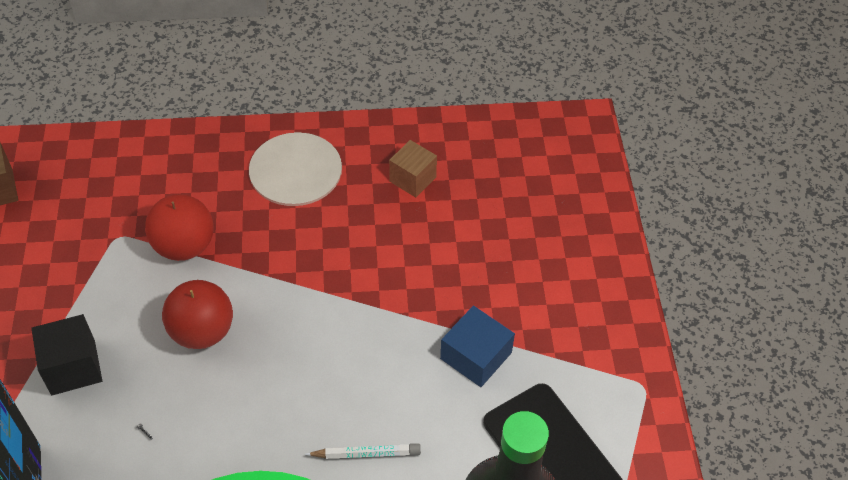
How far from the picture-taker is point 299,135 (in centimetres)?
126.7

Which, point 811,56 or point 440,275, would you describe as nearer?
point 440,275

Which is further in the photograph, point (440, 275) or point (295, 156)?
point (295, 156)

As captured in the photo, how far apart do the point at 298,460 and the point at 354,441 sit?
5.5 centimetres

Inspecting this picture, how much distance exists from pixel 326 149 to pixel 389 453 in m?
0.38

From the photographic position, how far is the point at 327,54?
2660mm

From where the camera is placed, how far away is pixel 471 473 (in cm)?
82.4

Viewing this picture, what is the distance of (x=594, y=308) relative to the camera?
3.741 ft

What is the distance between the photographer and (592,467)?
1.03 m

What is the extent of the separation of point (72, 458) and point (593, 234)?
0.58 metres

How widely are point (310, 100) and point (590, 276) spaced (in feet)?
4.98

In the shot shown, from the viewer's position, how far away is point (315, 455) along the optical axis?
3.382 feet

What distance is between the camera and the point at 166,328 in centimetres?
107.4

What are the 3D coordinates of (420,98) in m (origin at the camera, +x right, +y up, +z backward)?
(-0.008, 0.331, -2.580)

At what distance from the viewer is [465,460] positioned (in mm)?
1038

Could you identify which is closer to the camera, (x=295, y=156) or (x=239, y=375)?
(x=239, y=375)

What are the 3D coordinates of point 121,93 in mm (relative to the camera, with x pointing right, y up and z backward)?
(-705, 341, -2574)
